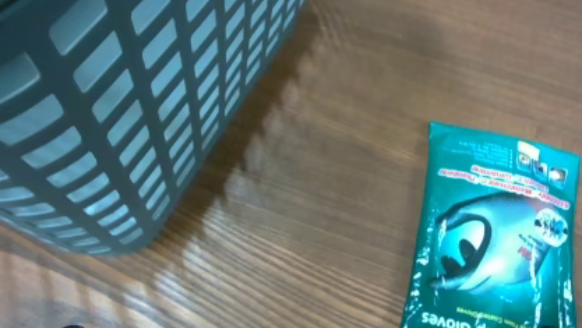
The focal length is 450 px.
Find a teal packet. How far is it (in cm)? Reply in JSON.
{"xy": [490, 285], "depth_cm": 35.5}
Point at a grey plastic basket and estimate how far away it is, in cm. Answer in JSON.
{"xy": [66, 78], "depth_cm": 16.7}
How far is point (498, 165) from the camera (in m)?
0.397
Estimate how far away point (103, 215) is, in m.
0.263
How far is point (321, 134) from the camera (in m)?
0.428
